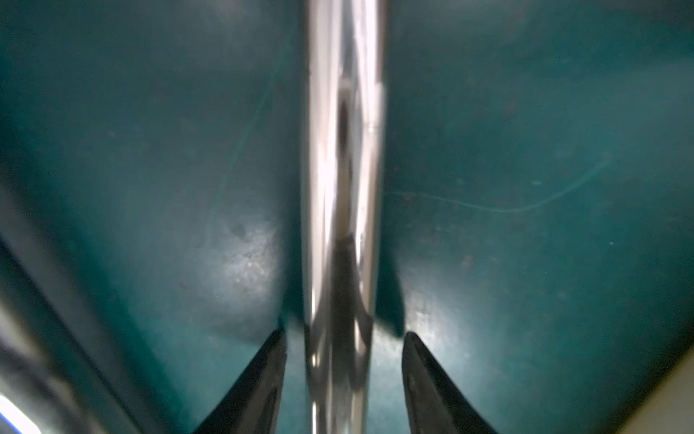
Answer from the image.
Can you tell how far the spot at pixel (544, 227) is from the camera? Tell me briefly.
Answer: Looking through the camera, the spot at pixel (544, 227) is about 8.6 cm away.
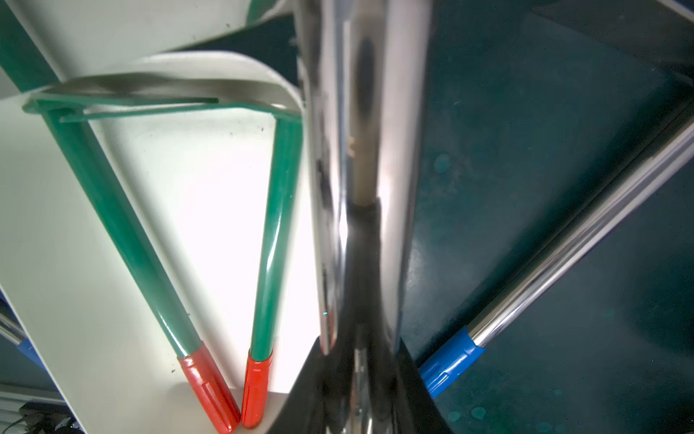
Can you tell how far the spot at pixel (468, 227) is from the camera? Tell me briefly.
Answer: Looking through the camera, the spot at pixel (468, 227) is about 21.2 cm away.
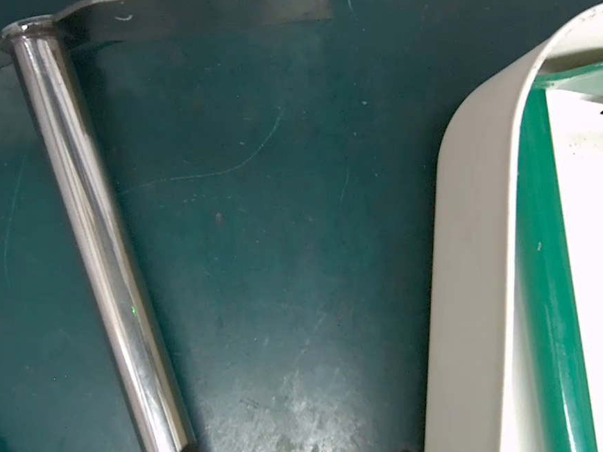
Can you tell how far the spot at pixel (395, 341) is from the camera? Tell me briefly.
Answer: Looking through the camera, the spot at pixel (395, 341) is about 22.9 cm away.
